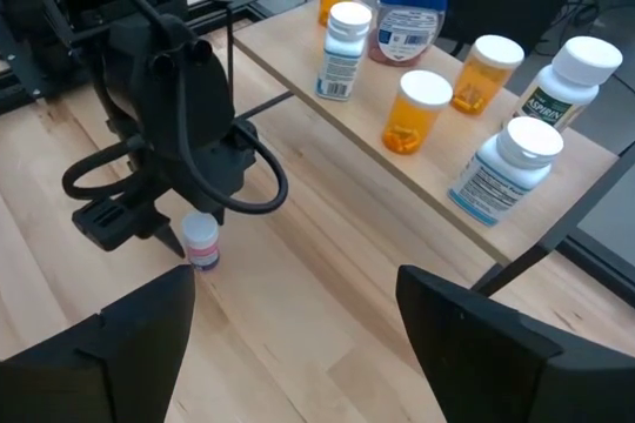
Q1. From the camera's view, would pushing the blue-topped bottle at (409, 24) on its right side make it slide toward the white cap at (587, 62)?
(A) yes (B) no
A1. B

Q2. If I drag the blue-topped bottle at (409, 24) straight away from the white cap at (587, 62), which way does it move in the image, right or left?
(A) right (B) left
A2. B

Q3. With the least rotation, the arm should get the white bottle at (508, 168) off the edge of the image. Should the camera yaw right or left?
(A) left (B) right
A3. A

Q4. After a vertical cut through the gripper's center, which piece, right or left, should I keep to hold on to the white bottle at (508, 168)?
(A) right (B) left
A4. A

